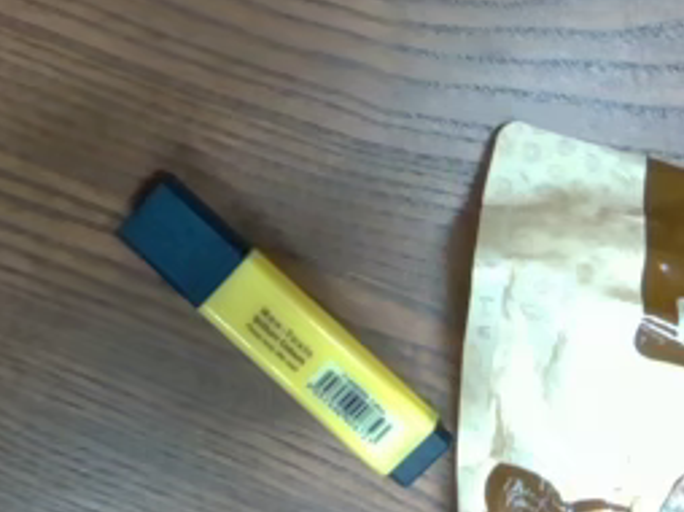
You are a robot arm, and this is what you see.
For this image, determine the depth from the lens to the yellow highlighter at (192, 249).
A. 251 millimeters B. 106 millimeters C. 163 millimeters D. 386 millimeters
A
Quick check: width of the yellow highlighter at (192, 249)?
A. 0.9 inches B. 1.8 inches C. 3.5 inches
A
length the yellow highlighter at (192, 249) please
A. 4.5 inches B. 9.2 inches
A
